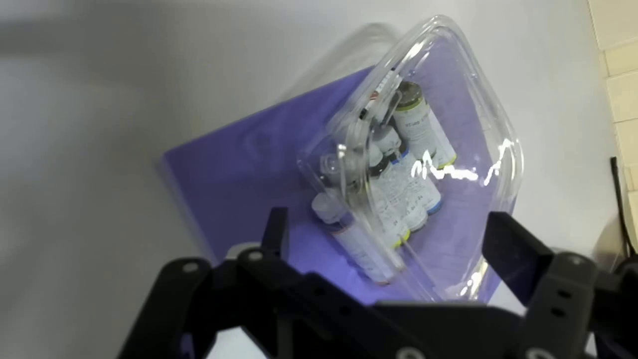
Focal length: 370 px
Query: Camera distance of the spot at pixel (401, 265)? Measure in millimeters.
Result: 249 millimeters
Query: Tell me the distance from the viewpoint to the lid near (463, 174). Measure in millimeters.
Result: 363 millimeters
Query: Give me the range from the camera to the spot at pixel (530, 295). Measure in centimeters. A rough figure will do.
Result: 13 centimeters
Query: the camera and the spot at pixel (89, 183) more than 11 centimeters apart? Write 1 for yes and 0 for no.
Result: 1
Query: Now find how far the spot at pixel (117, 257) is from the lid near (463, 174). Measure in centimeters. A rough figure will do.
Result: 31 centimeters
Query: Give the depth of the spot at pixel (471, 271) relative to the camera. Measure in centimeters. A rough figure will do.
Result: 35 centimeters
